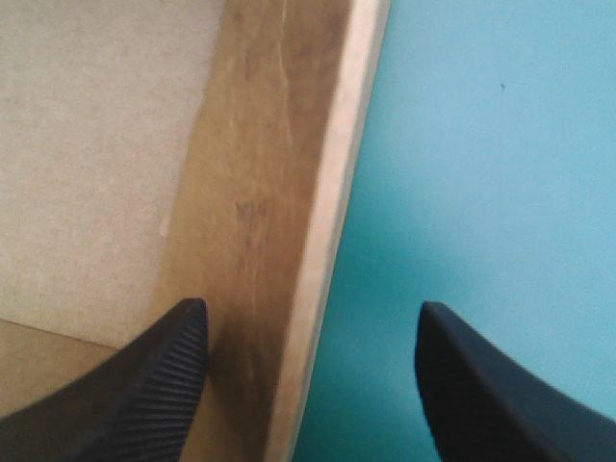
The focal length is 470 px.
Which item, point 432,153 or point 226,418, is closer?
point 226,418

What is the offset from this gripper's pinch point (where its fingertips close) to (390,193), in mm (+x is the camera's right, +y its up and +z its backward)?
(33, 38, -75)

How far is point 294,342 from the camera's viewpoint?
0.095 m

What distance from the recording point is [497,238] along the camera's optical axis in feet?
0.634

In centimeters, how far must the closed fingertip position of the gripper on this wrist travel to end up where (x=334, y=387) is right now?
9.2

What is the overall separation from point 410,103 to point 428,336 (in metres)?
0.112

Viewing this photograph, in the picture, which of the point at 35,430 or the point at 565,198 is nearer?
the point at 35,430

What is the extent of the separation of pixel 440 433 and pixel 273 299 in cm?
4.6

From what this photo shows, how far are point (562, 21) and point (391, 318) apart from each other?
0.136 metres

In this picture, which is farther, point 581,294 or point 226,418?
point 581,294

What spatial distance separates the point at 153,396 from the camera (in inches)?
3.35

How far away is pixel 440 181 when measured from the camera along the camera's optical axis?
0.640 ft

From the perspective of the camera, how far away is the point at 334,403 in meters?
0.203

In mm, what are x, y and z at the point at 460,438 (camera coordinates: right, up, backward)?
(30, -45, -93)

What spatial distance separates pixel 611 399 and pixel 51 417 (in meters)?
0.204

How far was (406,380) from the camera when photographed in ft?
0.655

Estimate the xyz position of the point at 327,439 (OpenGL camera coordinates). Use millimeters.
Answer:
(9, -98, -204)

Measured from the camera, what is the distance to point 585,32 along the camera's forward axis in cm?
18.6

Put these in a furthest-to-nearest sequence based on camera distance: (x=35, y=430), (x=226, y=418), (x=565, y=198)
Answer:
(x=565, y=198) > (x=226, y=418) > (x=35, y=430)

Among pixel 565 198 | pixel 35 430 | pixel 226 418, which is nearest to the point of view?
pixel 35 430

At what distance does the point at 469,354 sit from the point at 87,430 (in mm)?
66

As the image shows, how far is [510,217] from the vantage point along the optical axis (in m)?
0.192

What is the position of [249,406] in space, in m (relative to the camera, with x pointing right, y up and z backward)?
(-0.012, -0.043, -0.104)

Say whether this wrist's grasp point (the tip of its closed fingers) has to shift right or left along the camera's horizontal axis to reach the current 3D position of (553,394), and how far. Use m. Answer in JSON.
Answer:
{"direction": "right", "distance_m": 0.040}

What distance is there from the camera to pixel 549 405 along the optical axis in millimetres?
75

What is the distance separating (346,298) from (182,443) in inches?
4.25

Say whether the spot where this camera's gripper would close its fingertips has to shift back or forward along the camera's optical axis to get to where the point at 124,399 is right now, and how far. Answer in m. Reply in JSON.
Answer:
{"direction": "back", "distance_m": 0.048}
